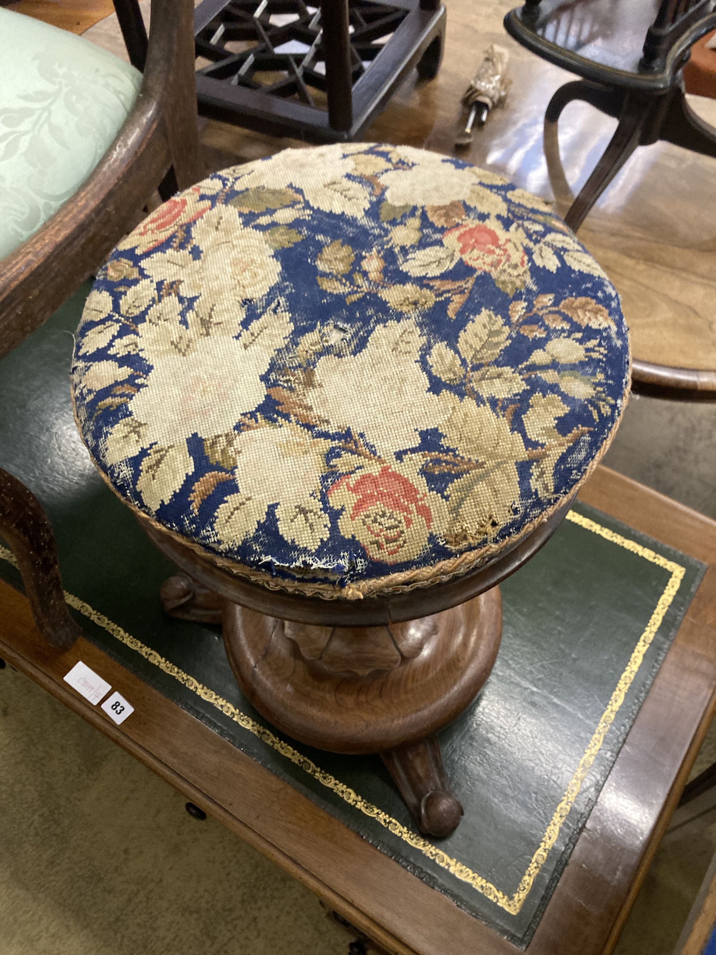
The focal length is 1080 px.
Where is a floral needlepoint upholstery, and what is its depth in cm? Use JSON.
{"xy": [351, 366], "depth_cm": 65.8}
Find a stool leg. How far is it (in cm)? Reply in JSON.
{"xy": [425, 786], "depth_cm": 91.2}
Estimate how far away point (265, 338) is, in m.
0.671
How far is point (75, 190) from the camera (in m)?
0.866
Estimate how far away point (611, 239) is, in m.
1.305
